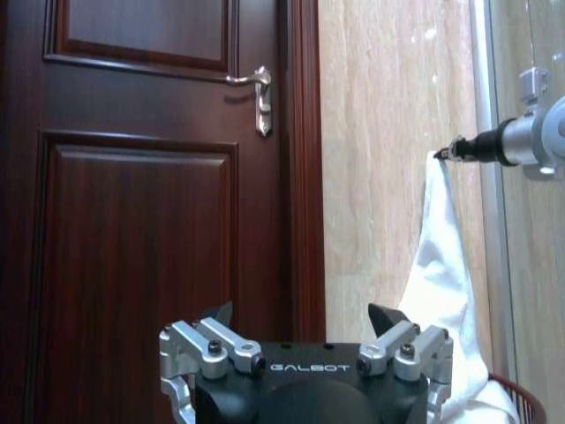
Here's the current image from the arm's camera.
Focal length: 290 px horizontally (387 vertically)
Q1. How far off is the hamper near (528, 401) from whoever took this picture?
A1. 23.9 inches

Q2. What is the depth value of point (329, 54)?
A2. 28.5 inches

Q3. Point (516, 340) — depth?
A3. 30.5 inches

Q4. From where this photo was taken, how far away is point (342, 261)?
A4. 26.5 inches

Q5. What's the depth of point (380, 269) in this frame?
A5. 27.5 inches

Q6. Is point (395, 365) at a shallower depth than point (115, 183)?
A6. Yes

